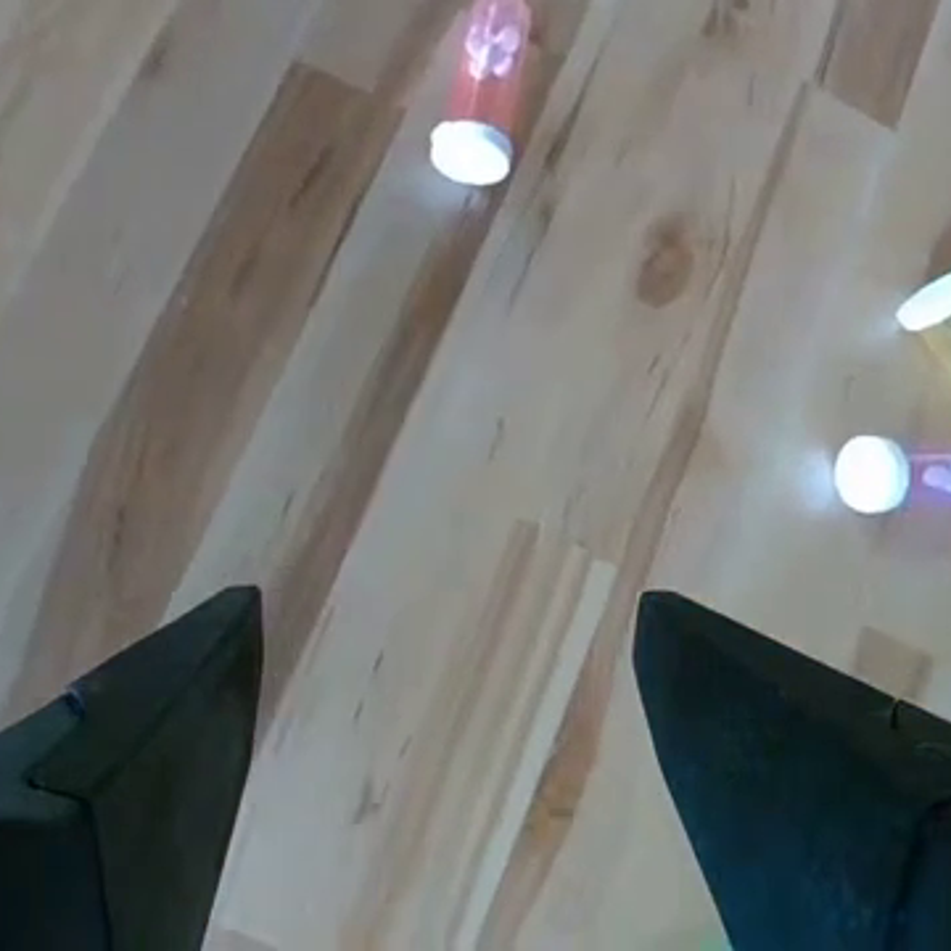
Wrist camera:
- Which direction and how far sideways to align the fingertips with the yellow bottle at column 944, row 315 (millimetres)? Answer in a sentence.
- Lining my fingers up with the yellow bottle at column 944, row 315 takes a sideways move of 198 mm to the right.
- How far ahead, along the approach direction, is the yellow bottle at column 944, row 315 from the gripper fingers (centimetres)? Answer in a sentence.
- In the pointing direction, the distance still to close between the jaws and the yellow bottle at column 944, row 315 is 22.6 cm.
